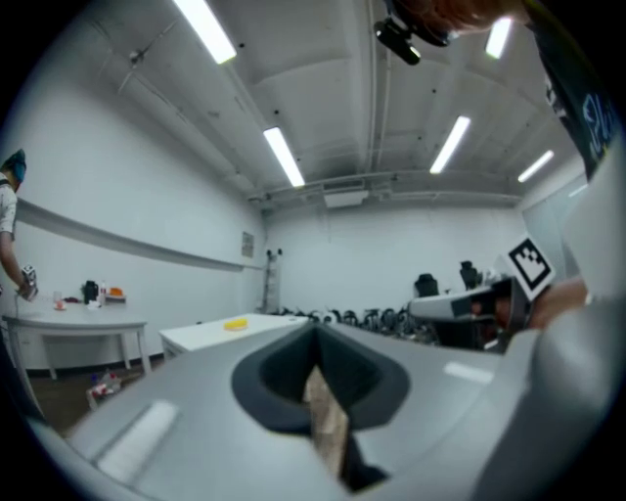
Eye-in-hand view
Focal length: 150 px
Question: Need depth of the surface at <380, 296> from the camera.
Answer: Depth: 10.2 feet.

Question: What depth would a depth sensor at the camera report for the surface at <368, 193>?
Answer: Its depth is about 9.8 feet.

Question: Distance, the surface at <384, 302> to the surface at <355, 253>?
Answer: I get 4.3 feet.

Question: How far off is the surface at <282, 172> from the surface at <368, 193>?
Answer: 6.3 feet or so.

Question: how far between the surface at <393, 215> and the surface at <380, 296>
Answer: 6.6 feet or so.

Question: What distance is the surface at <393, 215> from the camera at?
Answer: 11.1 feet.

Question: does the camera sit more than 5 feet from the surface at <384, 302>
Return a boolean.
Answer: True

